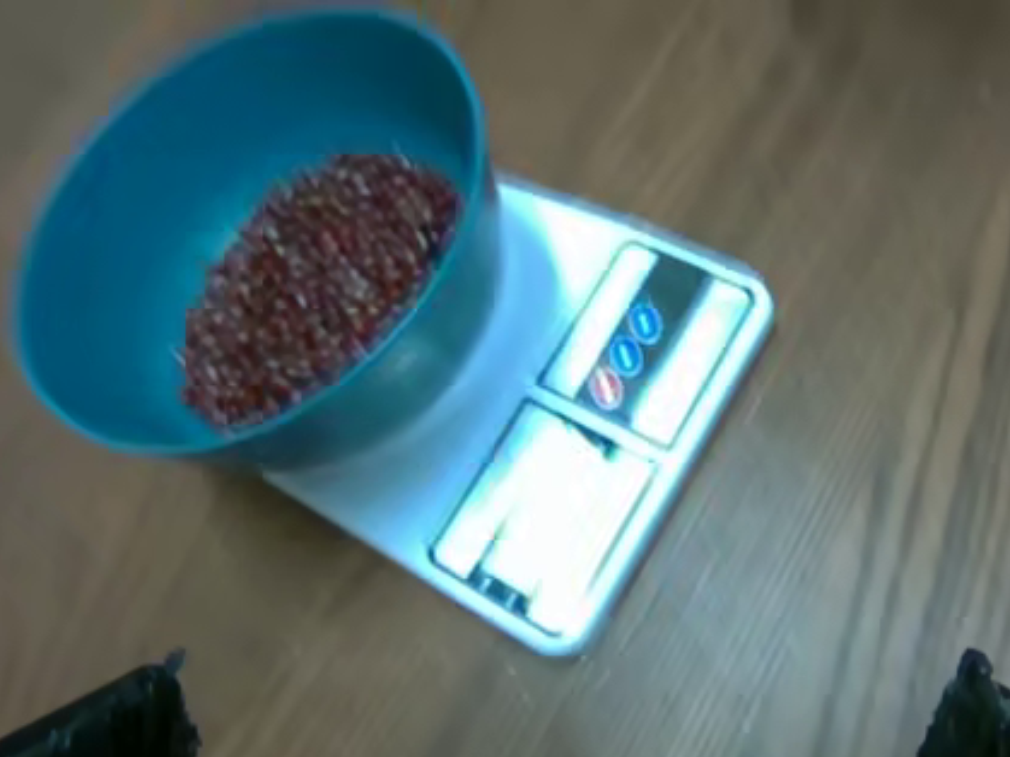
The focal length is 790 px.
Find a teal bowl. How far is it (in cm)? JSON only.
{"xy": [316, 85], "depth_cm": 29.1}
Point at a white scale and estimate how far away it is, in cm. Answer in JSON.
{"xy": [509, 497], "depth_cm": 27.1}
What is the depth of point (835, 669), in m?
0.237
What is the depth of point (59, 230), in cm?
27.0
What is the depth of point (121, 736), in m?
0.083
